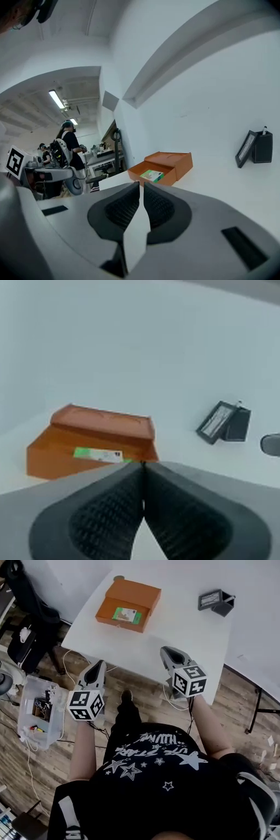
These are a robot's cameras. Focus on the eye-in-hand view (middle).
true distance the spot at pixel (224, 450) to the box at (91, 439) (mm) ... 432
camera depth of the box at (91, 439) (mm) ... 495
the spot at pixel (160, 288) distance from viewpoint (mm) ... 656
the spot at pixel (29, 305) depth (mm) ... 665
